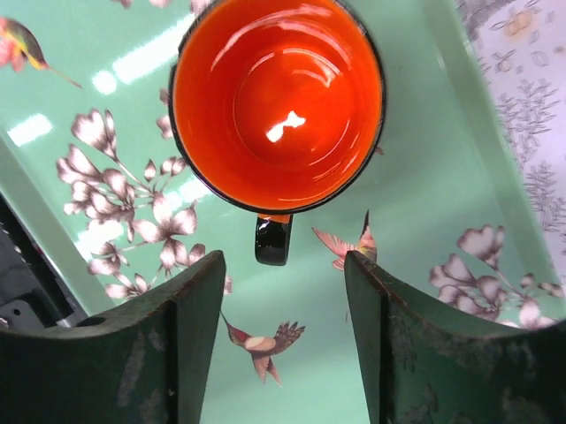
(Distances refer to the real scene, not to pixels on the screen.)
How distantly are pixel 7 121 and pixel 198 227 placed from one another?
153 millimetres

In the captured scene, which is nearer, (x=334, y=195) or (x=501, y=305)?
(x=334, y=195)

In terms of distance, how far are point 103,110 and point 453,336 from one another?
0.248m

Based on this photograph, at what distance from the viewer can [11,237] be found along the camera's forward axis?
27.1 centimetres

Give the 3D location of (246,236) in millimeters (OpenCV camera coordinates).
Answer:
(-28, 15, 244)

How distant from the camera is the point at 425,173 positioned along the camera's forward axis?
0.221 m

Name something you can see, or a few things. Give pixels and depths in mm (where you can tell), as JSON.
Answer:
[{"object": "orange mug", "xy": [276, 106]}, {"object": "green tray", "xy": [133, 71], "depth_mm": 222}]

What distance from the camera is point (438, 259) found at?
23.5 centimetres

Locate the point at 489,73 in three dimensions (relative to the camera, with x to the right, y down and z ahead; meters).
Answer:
(0.122, -0.085, 0.206)

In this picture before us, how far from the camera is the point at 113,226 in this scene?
25.3 cm

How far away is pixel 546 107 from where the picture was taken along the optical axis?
8.16 inches

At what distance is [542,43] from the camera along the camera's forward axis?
0.199 metres

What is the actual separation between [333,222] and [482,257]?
103 millimetres

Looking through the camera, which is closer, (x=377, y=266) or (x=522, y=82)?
(x=377, y=266)

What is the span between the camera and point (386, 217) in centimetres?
23.1

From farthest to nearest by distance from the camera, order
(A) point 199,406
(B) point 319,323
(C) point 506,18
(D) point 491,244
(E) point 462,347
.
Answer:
(B) point 319,323, (D) point 491,244, (C) point 506,18, (A) point 199,406, (E) point 462,347

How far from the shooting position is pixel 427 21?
19.8cm

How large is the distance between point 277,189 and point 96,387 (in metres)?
0.111
